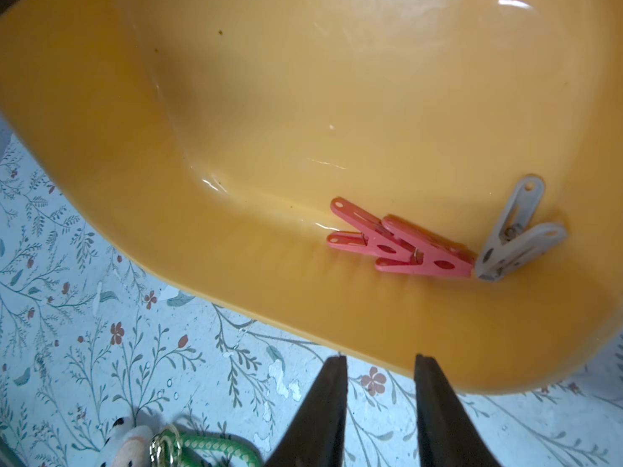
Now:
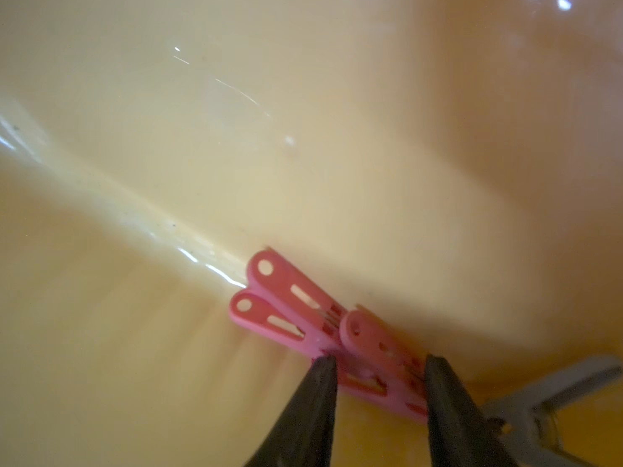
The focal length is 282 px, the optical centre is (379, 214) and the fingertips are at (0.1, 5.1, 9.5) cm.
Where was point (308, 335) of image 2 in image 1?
[369, 238]
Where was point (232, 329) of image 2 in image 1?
[330, 253]
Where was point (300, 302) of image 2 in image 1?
[360, 219]
